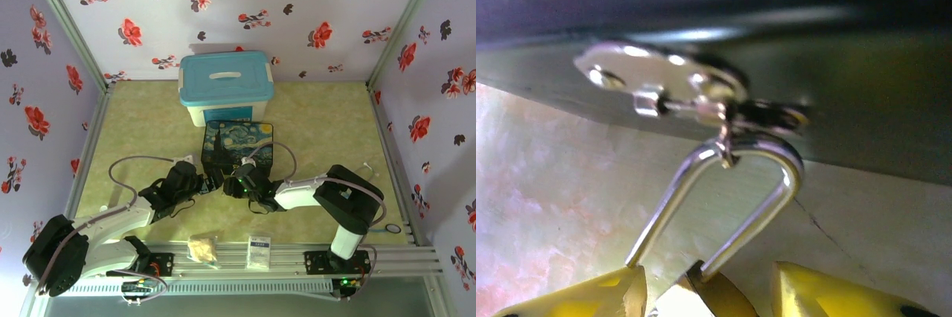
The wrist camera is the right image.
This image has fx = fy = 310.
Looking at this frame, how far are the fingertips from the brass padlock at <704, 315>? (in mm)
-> 12mm.
